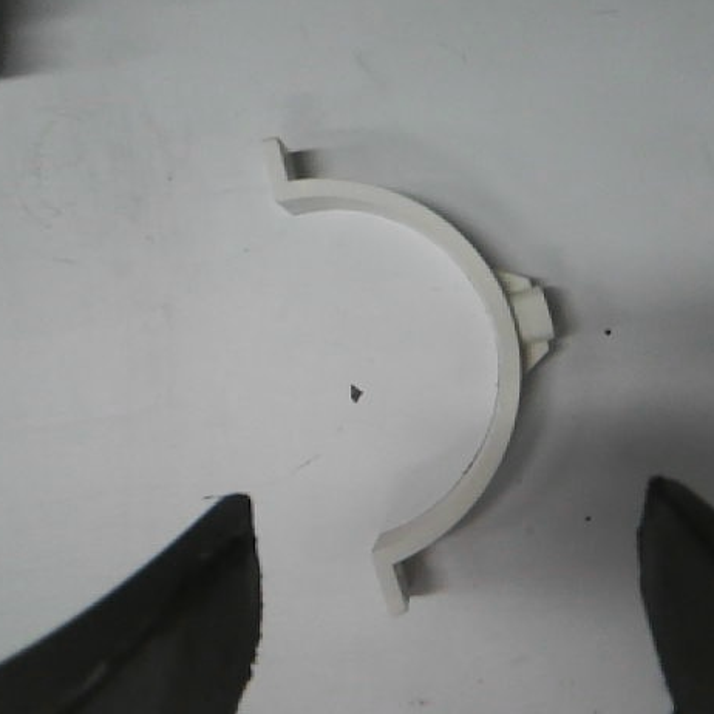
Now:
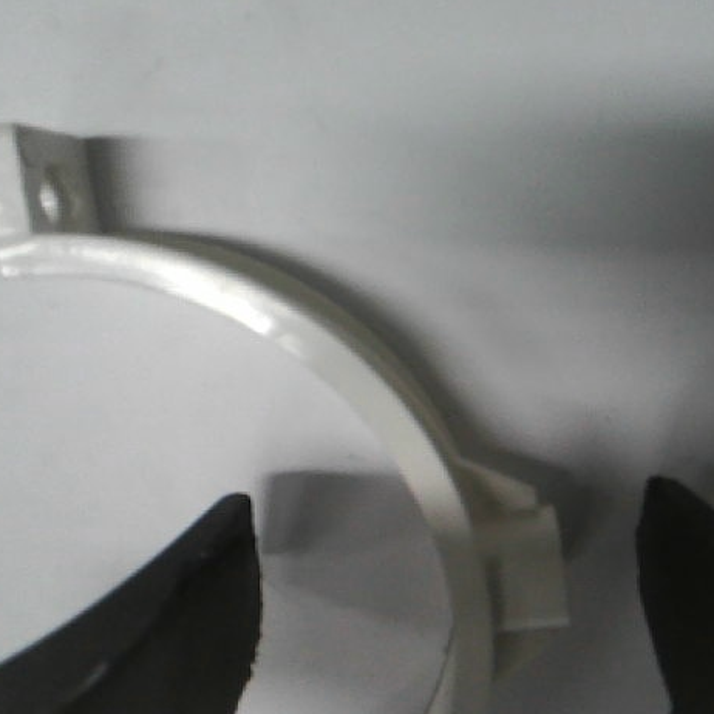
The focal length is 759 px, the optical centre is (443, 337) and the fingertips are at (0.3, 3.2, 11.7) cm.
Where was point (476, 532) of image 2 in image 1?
[505, 302]
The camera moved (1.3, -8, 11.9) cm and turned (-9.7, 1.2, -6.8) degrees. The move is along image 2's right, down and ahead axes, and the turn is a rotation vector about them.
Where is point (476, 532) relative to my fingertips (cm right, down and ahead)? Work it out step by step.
Match in image 1: (505, 302)
Lens distortion: small
Corrected for the turn = (505, 302) rotated by (9.7, -1.2, 6.8) degrees = (502, 178)
Parallax in y = 178 - 532 = -354 px
Pixels from centre = 178 - 337 = -159 px
Depth = (focal length × move down - pixels from centre × move ahead) / parallax = (759 × (-8) - (-159) × 11.9) / (-354) = (-6072 - (-1892.1)) / (-354) = -4179.9 / (-354) = 11.8 cm
Right of the camera = (x - centre x) × depth / focal length = (476 - 443) × 11.8 / 759 = 0.5 cm
Down from the camera = (y - centre y) × depth / focal length = (532 - 337) × 11.8 / 759 = 3.0 cm
From the fingertips = (right, down, depth) - fingertips = (0.5, 3.0, 11.8) - (0.3, 3.2, 11.7) = (0.2, -0.2, 0.1) cm
If I closed now, would that point be between the fingertips? yes
